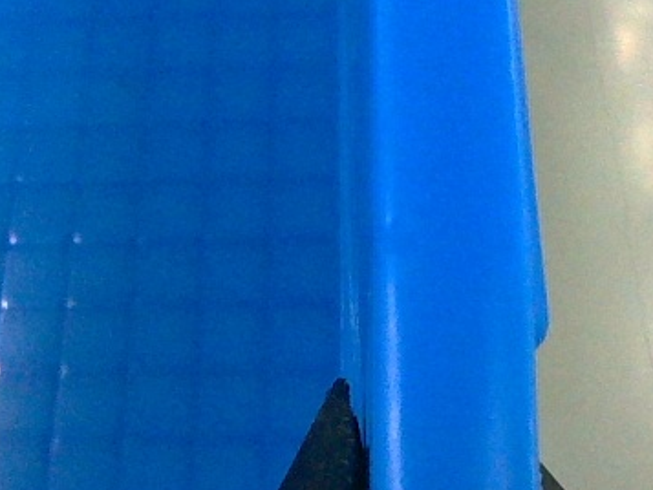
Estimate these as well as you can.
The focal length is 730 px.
> Which of these two is further from the camera: pixel (x=427, y=399), pixel (x=278, y=344)?
Of the pair pixel (x=427, y=399) and pixel (x=278, y=344), the one farther out is pixel (x=278, y=344).
> How far would I have to move to get from pixel (x=516, y=465) to pixel (x=222, y=342) in a straight line? Answer in inches. A rough figure will do.
Measured in 3D, the distance from pixel (x=516, y=465) to pixel (x=222, y=342) is 7 in.
> Tell me whether pixel (x=222, y=342) is closer to the camera than pixel (x=516, y=465). (yes/no)
no
> Find the depth of pixel (x=117, y=381). Answer in inches. A rough figure will do.
Along the camera's viewing axis, pixel (x=117, y=381) is 9 in out.
> What is the distance between the camera and pixel (x=260, y=258)? Answer in inches. A rough figure will do.
The range from the camera to pixel (x=260, y=258) is 9 in.
> Tell me how far it is between pixel (x=117, y=381) and pixel (x=99, y=105). Answer in inches. A rough figure will do.
In the real scene, pixel (x=117, y=381) and pixel (x=99, y=105) are separated by 4 in, point to point.
> What distance separates pixel (x=99, y=105) from the camera? Answer in inches. A rough figure will do.
The distance between the lens and pixel (x=99, y=105) is 10 in.
> In three-dimensional space, how far apart are pixel (x=427, y=399) and pixel (x=260, y=258)? Answer in inches. A rough figure will do.
The distance from pixel (x=427, y=399) to pixel (x=260, y=258) is 6 in.
